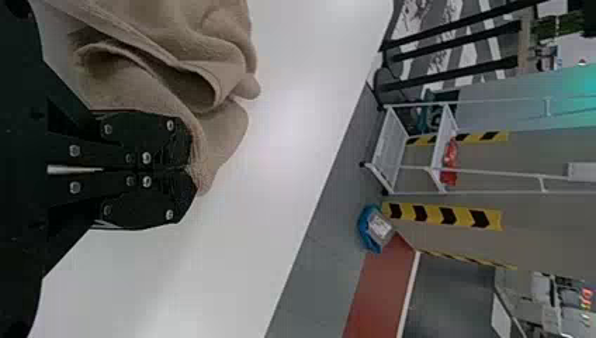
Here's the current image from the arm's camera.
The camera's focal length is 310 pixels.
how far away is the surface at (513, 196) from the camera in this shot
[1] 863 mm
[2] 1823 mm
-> [2] 1823 mm
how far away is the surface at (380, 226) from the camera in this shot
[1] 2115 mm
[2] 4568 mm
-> [1] 2115 mm
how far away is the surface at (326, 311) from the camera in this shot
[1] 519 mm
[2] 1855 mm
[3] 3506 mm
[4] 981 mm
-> [2] 1855 mm
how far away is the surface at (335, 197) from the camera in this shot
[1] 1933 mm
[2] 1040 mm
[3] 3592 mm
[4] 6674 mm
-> [1] 1933 mm
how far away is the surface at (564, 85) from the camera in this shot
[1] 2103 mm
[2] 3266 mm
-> [1] 2103 mm
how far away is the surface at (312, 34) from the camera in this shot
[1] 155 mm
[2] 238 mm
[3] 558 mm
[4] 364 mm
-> [3] 558 mm
